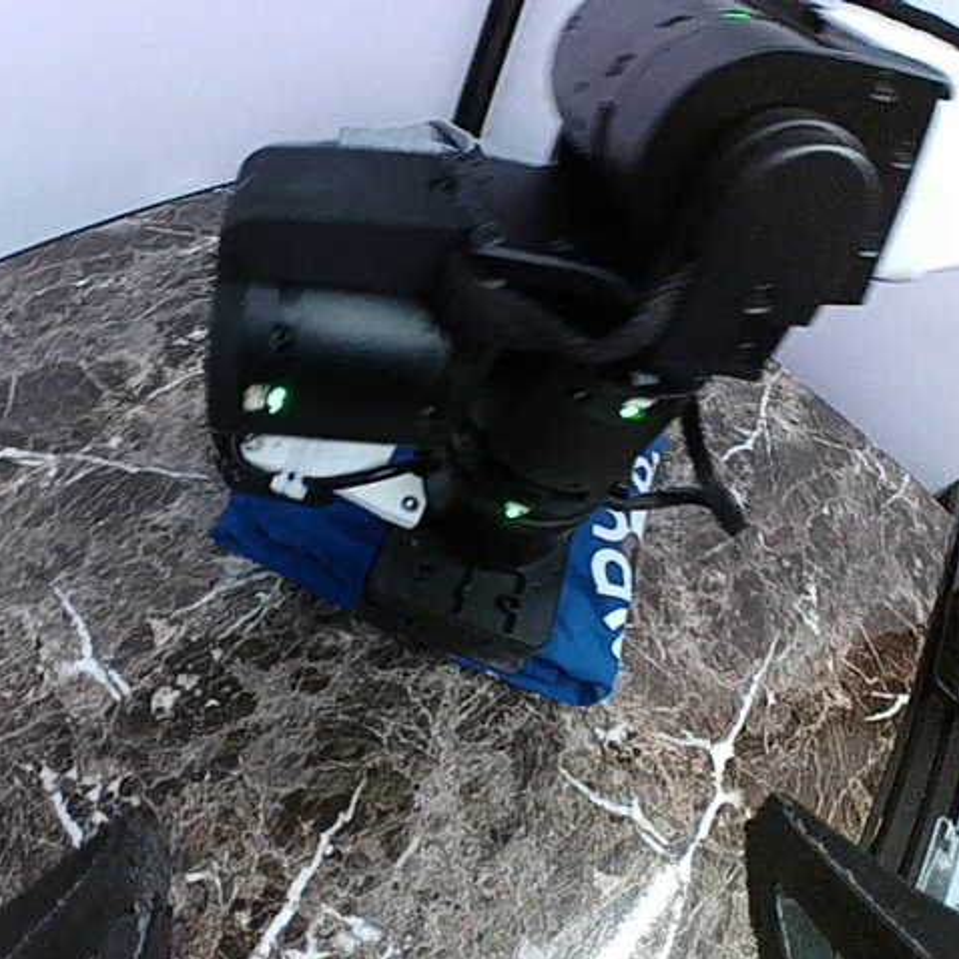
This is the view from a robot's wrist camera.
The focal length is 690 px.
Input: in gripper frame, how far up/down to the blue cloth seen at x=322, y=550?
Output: 7.8 cm down
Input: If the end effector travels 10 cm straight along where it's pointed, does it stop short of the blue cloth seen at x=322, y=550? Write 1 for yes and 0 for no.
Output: 1
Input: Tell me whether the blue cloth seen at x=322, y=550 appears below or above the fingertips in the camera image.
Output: above
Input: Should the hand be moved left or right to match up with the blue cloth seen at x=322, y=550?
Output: left
